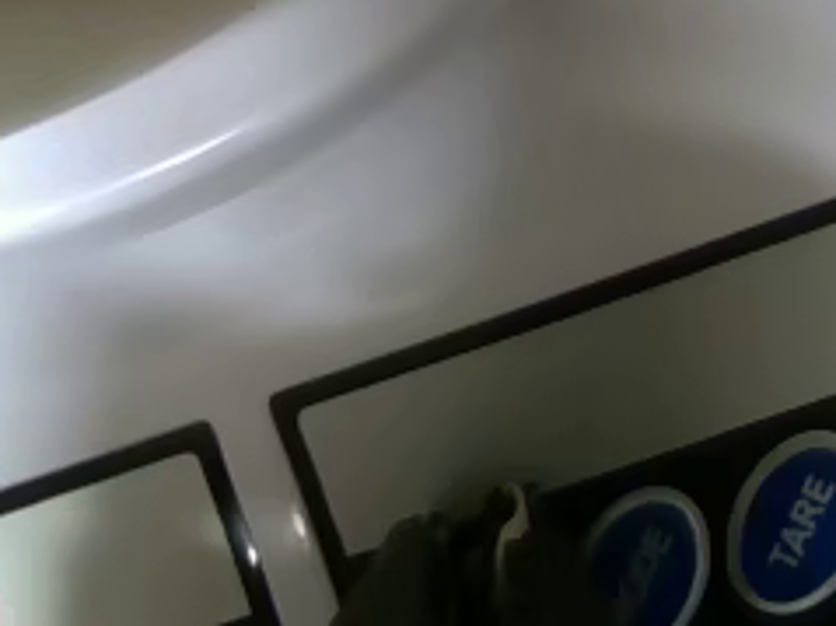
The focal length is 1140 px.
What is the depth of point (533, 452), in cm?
9.6
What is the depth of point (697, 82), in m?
0.10
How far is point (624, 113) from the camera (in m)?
0.10
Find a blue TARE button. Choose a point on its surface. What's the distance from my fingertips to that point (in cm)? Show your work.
Where the fingertips would meet: pixel (480, 597), depth ≈ 9.5 cm
Blue TARE button: pixel (802, 522), depth ≈ 9.3 cm
Ahead = object depth − fingertip depth = 9.3 − 9.5 = -0.2 cm
Right of the fingertips ≈ 2.7 cm
Down from the fingertips ≈ -0.7 cm
Distance = √(ahead² + right² + down²) = √((-0.2)² + 2.7² + (-0.7)²) = 2.8 cm
